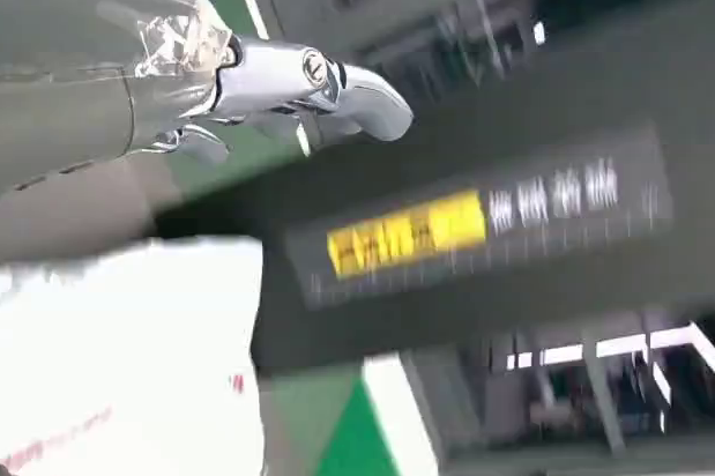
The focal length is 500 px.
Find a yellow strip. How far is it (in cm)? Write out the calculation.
Position in the image: (418, 232)
Endpoints: (330, 259), (483, 214)
Apparent span = sqrt((483 - 330)^2 + (259 - 214)^2) = 159 px
True span ≈ 8.7 cm
Depth = focal length * true span / apparent span = 500 * 8.7 / 159 = 27.4 cm
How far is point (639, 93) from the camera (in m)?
0.205
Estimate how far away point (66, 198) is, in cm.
27.1
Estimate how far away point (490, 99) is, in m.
0.232
